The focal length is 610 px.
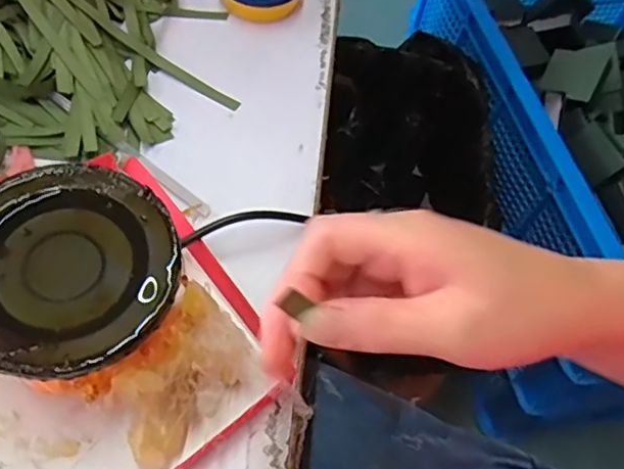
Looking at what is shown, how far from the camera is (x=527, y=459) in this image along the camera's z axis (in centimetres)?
51.6

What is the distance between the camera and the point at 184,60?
1.592 feet

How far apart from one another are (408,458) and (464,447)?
5.2 centimetres

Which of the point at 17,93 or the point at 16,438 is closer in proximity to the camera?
the point at 16,438

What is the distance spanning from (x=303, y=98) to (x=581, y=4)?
1.004 meters

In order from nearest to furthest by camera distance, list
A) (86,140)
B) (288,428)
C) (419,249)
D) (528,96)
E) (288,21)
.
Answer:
(419,249) → (288,428) → (86,140) → (288,21) → (528,96)

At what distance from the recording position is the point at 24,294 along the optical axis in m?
0.294

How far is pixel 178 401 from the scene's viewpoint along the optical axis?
329 millimetres

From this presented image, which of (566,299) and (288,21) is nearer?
(566,299)

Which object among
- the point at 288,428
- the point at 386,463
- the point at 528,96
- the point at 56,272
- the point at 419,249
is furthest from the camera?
the point at 528,96

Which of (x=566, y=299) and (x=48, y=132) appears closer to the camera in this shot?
(x=566, y=299)

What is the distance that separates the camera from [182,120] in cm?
46.1

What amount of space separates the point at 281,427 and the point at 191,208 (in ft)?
0.517

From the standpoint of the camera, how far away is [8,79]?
438 millimetres

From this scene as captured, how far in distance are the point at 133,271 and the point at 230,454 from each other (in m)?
0.118

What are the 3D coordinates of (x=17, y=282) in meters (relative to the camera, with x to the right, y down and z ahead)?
(-0.147, 0.024, 0.296)

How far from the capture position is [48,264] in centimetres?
30.5

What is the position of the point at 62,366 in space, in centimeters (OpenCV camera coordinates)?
(-11.4, 6.0, 27.3)

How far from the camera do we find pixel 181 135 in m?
0.455

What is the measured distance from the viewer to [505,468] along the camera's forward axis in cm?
49.5

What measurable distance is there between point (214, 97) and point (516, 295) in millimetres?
310

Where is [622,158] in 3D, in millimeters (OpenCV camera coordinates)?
(464, -114, 949)

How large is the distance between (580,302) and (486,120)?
737 mm
